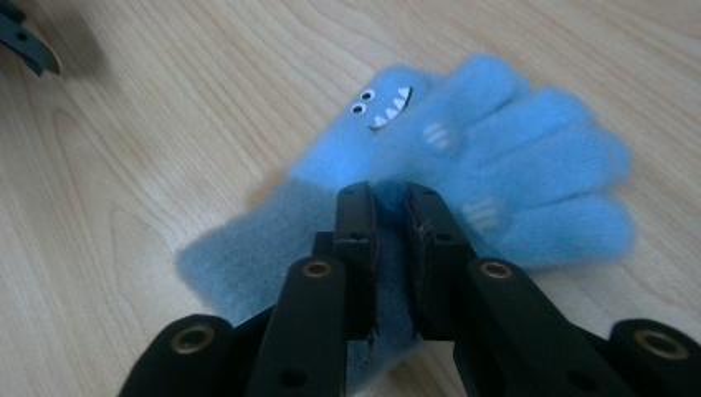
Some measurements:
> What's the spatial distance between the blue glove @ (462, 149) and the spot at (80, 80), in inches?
approx 7in
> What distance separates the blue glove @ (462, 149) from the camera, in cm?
I'd say 10cm.
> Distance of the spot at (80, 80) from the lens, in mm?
160mm from the camera.
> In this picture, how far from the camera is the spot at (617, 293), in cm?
Around 11cm.
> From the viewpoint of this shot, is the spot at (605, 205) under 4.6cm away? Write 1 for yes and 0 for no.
0
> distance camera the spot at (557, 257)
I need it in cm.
Maybe 9cm.
